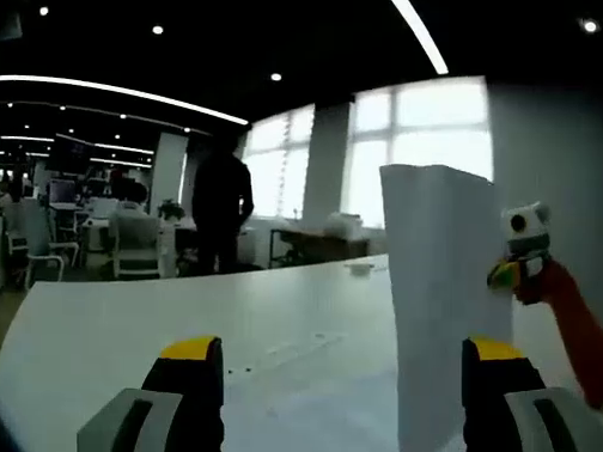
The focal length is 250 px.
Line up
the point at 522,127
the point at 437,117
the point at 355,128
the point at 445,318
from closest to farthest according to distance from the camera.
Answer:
the point at 445,318, the point at 522,127, the point at 437,117, the point at 355,128

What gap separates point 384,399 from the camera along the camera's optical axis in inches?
11.73

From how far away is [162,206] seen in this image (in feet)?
10.467

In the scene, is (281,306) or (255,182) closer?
(281,306)

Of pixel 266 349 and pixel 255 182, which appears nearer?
pixel 266 349

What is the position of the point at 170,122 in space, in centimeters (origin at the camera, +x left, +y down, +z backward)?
(276.6, -207.2, -437.1)

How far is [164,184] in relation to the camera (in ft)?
16.157

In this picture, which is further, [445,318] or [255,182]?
[255,182]

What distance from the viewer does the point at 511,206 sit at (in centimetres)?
171.6

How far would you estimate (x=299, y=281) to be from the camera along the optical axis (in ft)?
3.227

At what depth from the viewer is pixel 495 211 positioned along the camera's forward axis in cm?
22.1

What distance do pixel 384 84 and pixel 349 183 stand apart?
135.6 centimetres

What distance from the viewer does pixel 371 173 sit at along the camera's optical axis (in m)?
2.827

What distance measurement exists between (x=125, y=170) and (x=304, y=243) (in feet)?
15.402

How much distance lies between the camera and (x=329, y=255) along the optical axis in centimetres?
270.6

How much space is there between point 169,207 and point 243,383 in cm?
333.7

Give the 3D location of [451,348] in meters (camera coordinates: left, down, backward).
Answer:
(-0.123, 0.106, -0.167)

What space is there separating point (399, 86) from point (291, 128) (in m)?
1.874

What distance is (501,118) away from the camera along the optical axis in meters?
1.724

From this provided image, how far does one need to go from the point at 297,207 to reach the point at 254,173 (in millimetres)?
1358

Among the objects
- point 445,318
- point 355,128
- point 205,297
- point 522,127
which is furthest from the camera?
point 355,128

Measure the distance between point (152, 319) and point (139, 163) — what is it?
230.93 inches

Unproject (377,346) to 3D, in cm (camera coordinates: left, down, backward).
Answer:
(-15.6, 26.0, -47.9)
